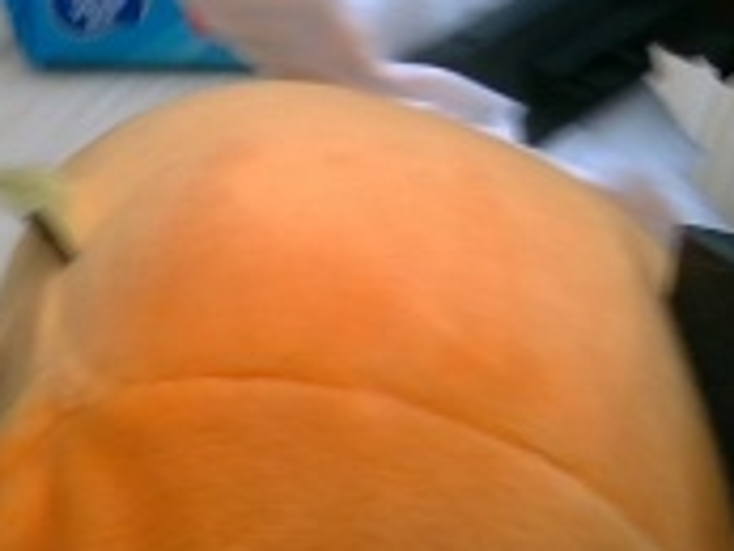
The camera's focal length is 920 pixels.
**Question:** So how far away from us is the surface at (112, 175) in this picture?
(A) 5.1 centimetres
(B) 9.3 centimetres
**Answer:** B

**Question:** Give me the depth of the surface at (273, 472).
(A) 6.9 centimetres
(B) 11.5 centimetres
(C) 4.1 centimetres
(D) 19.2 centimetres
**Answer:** A

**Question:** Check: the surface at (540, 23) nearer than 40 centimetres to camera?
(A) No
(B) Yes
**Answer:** B

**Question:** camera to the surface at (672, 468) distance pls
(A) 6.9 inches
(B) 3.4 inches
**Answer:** B

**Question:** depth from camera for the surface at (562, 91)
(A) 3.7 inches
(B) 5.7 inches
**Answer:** B

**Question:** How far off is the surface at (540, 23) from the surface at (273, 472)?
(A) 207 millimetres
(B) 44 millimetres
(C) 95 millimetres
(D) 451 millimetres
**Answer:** C

